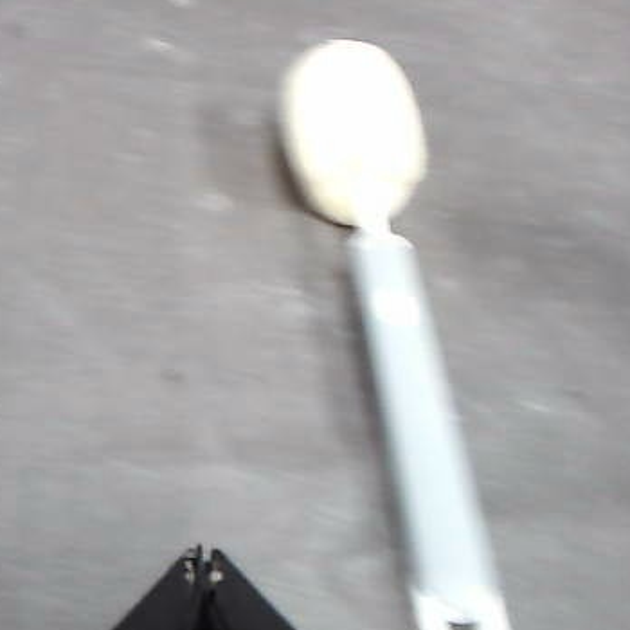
Compute the depth of the brush handle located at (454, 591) in camera coordinates. -> The brush handle sits about 20.7 centimetres away.
The brush handle left of the gripper? Answer yes or no. -> no
